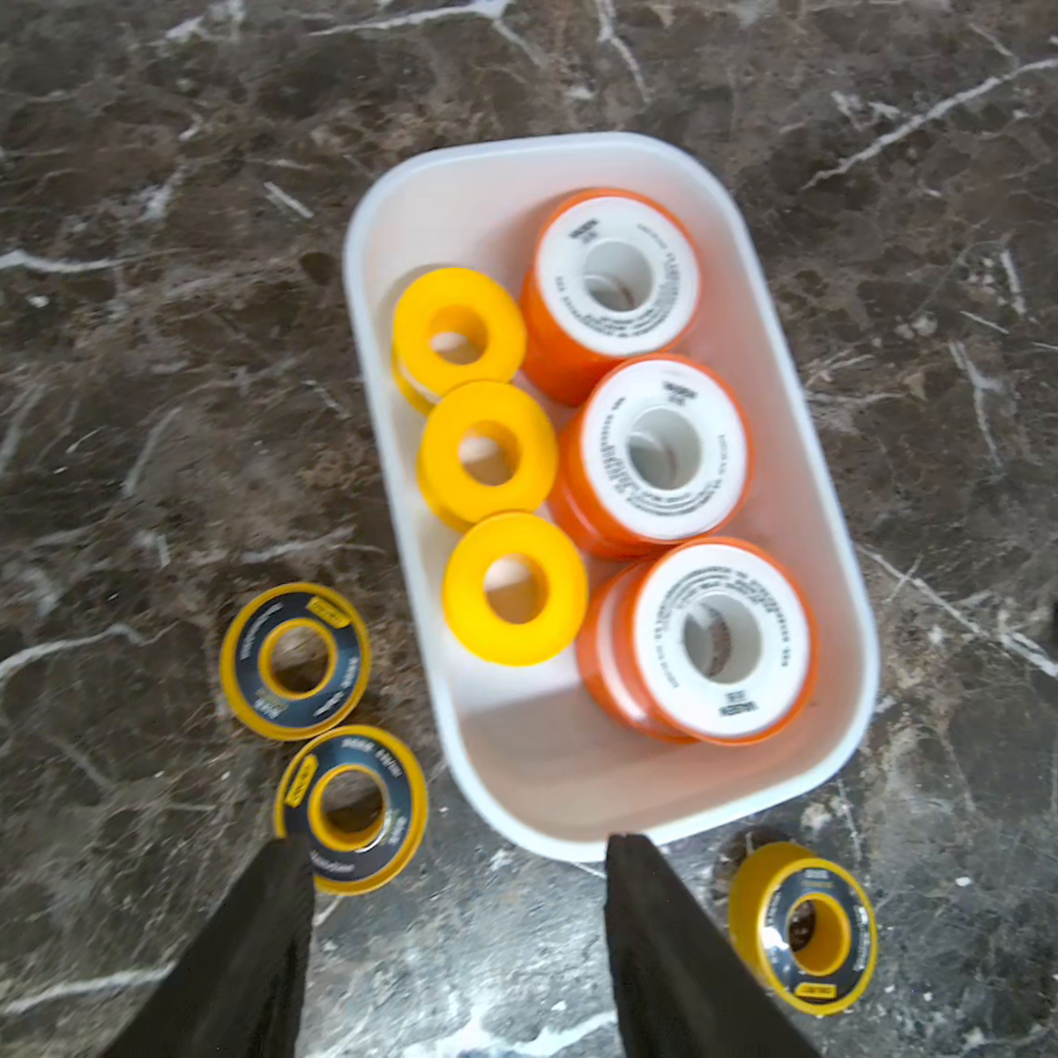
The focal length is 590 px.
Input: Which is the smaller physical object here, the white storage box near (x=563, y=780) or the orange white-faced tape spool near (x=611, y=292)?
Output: orange white-faced tape spool
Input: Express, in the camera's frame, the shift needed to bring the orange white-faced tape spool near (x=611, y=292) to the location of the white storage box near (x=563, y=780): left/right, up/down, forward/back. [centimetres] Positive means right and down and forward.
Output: (-2.4, 19.3, -1.9)
